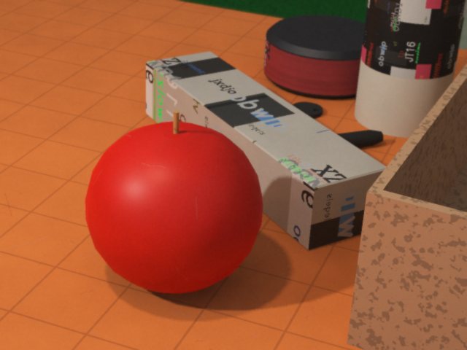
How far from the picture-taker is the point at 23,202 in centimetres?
48.5

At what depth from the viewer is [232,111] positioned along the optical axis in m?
0.512

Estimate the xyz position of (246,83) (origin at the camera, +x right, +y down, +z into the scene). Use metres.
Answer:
(0.008, -0.055, 0.550)

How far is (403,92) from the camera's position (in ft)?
1.852

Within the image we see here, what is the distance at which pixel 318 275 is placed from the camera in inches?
17.23

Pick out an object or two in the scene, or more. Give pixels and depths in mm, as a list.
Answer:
- can [314, 55]: 609 mm

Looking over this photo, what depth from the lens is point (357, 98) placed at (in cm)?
59.4

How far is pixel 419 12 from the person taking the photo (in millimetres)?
540

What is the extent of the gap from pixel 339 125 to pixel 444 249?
0.246 m

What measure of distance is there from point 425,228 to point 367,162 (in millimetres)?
116

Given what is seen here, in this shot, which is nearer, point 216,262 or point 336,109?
point 216,262

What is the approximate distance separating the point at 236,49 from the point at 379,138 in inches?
7.19

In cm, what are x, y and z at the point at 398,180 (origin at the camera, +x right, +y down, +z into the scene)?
(6.9, 0.2, 38.1)

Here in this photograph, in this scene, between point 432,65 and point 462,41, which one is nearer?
point 432,65

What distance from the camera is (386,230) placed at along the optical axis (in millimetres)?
360

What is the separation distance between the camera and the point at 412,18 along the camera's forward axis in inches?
21.33

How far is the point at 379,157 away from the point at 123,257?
21.7 centimetres

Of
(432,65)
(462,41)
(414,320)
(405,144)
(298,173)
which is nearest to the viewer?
(414,320)
